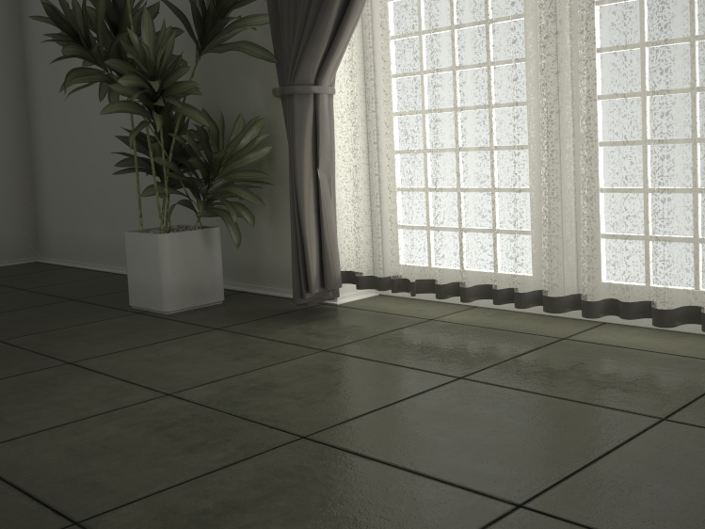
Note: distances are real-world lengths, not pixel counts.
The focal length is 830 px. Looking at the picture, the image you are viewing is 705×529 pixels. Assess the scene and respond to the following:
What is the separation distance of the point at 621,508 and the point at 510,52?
178cm

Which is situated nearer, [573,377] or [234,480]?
[234,480]

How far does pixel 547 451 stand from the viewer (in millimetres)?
1869

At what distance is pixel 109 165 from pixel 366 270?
2244 mm

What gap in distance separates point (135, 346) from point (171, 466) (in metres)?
1.25

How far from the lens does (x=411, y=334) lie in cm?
305

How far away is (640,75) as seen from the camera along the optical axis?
2556mm

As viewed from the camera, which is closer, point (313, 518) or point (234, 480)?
point (313, 518)

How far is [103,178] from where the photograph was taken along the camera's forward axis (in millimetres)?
5069

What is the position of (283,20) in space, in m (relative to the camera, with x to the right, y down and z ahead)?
(-0.28, -1.00, 3.35)

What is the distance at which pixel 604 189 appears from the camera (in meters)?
2.67

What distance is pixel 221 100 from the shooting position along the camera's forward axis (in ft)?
13.6

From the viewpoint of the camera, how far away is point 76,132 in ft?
17.2

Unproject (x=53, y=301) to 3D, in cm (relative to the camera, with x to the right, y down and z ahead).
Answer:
(-148, 18, 413)

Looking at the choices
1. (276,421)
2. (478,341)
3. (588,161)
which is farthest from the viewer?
(478,341)

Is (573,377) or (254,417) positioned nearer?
(254,417)

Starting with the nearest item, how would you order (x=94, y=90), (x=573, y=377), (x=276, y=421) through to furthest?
(x=276, y=421)
(x=573, y=377)
(x=94, y=90)

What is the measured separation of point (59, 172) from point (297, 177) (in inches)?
109

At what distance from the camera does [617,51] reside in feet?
8.55

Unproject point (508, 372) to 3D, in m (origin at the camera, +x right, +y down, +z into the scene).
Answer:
(0.47, 0.32, 2.50)

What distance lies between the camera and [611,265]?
2.73m

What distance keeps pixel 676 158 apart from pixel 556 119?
42cm

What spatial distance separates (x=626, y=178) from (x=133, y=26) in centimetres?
215
